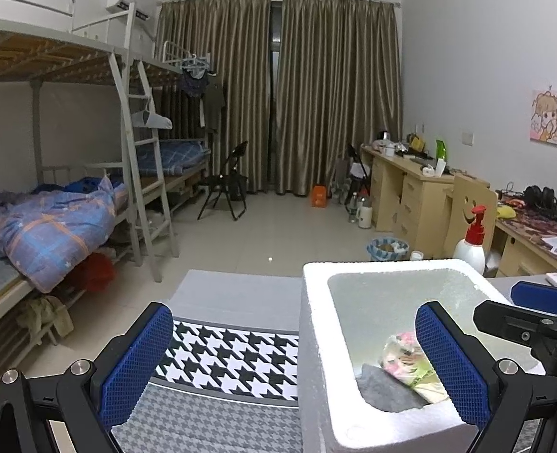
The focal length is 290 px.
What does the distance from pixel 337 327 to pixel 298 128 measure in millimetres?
3678

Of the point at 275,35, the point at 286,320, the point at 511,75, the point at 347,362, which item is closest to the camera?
the point at 347,362

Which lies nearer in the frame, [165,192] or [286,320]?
[286,320]

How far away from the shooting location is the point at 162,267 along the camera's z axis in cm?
200.6

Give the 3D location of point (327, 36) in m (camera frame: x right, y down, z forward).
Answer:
(0.606, -2.435, 3.185)

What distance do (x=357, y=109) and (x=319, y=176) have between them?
3.372ft

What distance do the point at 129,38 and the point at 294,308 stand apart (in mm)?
1947

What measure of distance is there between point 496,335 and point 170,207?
10.064 feet

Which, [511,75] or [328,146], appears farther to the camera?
[328,146]

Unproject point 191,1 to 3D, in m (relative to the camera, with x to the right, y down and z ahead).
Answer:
(-1.250, -3.077, 3.072)

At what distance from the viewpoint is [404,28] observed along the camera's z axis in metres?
2.999

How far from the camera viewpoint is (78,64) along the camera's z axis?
1466mm

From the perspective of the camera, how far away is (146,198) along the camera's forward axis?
204.0cm

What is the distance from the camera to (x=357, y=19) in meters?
3.066

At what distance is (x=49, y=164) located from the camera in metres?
1.914

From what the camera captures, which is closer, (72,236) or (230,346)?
(230,346)

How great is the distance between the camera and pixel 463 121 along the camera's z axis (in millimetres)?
2003

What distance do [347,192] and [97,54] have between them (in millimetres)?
2845

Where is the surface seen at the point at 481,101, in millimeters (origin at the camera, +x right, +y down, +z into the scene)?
(1521, -938, 1682)

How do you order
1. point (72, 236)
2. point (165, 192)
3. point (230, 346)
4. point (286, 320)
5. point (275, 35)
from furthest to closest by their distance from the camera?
point (275, 35) → point (165, 192) → point (72, 236) → point (286, 320) → point (230, 346)

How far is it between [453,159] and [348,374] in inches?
103.50

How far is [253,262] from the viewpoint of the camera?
2165mm

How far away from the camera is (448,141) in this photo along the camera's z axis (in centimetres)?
227.9
